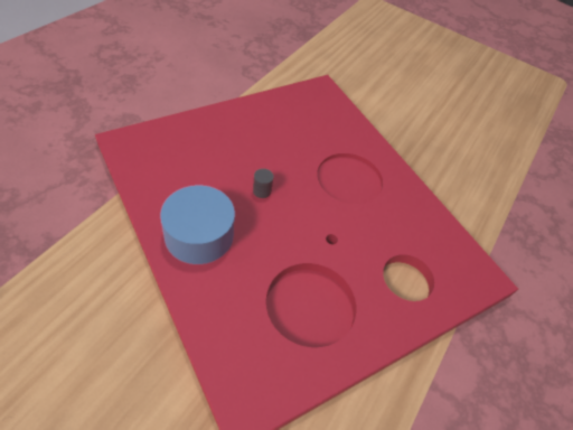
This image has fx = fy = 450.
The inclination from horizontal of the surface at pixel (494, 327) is 0 degrees.
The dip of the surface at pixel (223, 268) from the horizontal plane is 0 degrees.
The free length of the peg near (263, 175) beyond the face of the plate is 15 millimeters.
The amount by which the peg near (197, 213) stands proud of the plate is 21 millimeters.
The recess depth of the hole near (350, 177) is 4 millimeters.
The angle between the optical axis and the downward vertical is 37 degrees.
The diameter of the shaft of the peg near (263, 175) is 12 millimeters.
